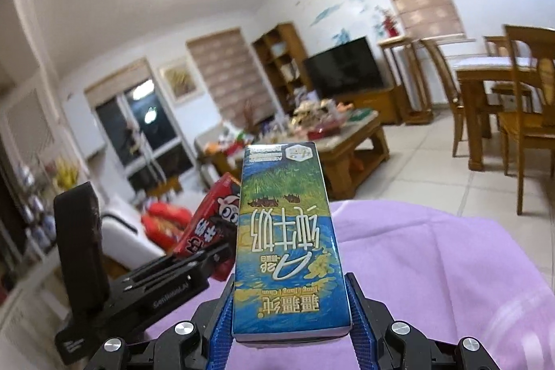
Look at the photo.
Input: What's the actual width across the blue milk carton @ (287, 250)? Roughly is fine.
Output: I'd estimate 5 centimeters.
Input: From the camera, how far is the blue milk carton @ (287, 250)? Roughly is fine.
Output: About 11 centimeters from the camera.
